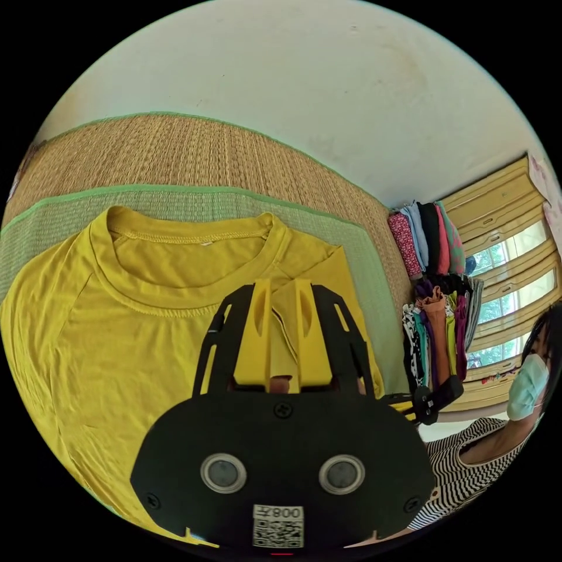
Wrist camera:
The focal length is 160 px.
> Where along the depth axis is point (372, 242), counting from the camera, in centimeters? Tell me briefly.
Point (372, 242) has a depth from the camera of 53.5 centimeters.
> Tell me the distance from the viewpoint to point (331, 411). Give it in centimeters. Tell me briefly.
Point (331, 411) sits 4.5 centimeters from the camera.
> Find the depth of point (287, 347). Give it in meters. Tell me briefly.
The range from the camera to point (287, 347) is 0.242 meters.
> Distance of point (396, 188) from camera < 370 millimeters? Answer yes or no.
No
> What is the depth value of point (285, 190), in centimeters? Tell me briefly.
Point (285, 190) lies at roughly 34.9 centimeters from the camera.
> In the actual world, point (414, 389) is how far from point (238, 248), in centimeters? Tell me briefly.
The vector from point (414, 389) to point (238, 248) has a length of 78.1 centimeters.
